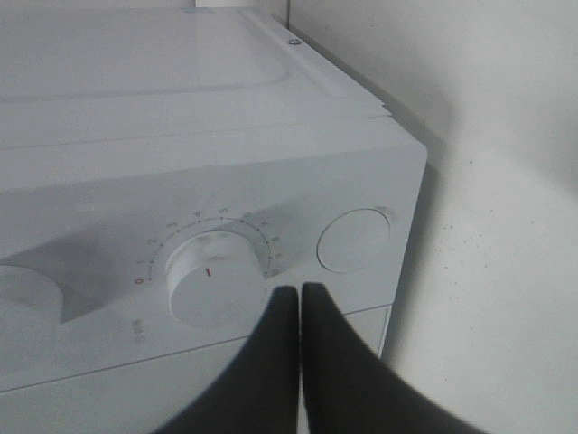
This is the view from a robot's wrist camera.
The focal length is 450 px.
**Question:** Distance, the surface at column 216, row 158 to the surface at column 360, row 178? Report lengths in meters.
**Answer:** about 0.058 m

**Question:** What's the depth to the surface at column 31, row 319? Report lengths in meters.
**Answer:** about 0.149 m

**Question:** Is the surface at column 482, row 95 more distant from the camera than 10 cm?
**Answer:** yes

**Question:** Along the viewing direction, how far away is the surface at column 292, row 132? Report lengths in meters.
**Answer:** about 0.184 m

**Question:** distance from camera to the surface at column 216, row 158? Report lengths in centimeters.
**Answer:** about 16.3 cm

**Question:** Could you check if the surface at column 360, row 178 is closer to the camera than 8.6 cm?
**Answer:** no

